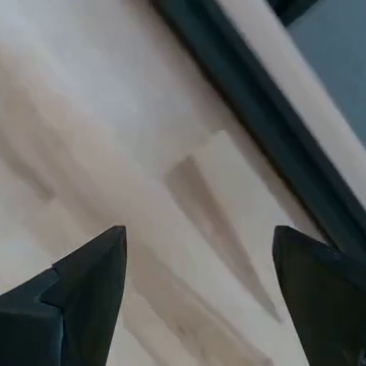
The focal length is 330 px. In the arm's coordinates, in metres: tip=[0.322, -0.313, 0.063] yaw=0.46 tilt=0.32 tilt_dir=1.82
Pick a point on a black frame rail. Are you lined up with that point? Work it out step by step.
Black frame rail: pixel (265, 132)
Going straight down, the gripper lands at: (181, 216)
Error right in the picture: about 0.039 m
Error up in the picture: about 0.041 m
Picture right, in the arm's axes = (cos(yaw), sin(yaw)) = (cos(0.46), sin(0.46)) = (0.896, 0.444)
Picture up, in the arm's axes = (-sin(yaw), cos(yaw)) = (-0.444, 0.896)
Move = error right * picture right + error up * picture up = 0.039 * (0.896, 0.444) + 0.041 * (-0.444, 0.896) = (0.017, 0.054) m
New position = tip + move = (0.322, -0.313) + (0.017, 0.054) = (0.339, -0.259) m
Length of the move = sqrt(0.017^2 + 0.054^2) = 0.057 m
Lined up (within 0.02 m)? 0.057 >= 0.02, so no
